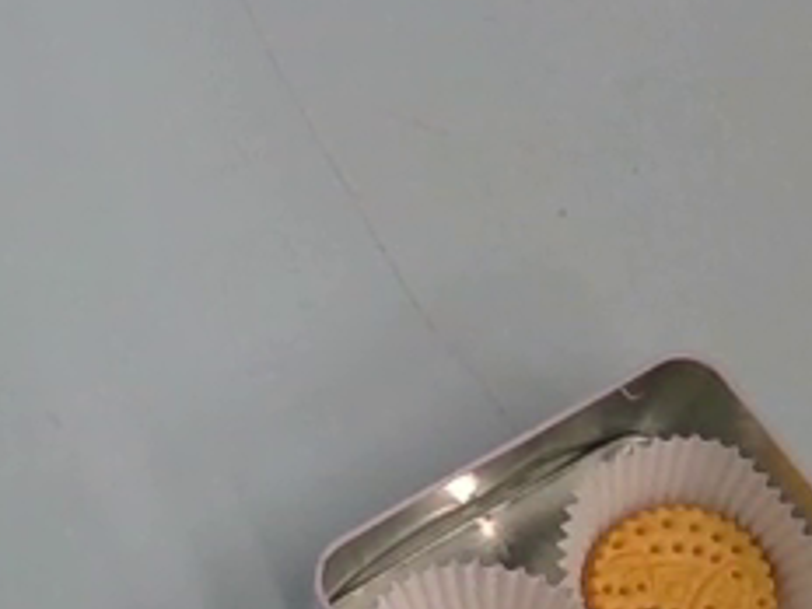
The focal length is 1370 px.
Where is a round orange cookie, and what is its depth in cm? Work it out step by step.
Location: (680, 568)
Edges: (595, 546), (773, 607)
Apparent size = sqrt((773 - 595)^2 + (607 - 546)^2) = 188 px
Real size ≈ 4.6 cm
Depth = focal length * real size / apparent size = 1370 * 4.6 / 188 = 33.5 cm
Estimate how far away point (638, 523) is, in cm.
34.4
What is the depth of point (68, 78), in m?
0.42
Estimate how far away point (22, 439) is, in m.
0.38
